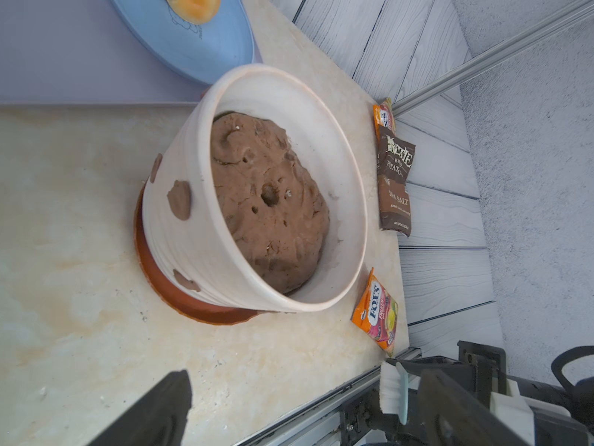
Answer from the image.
* **which nearer the spot at x=373, y=349 vs the dried mud near x=179, y=198:** dried mud near x=179, y=198
* **the spot at x=521, y=113 depth (centimetres):** 75.1
* **the spot at x=546, y=21 distance to camera (centimetres):** 56.3
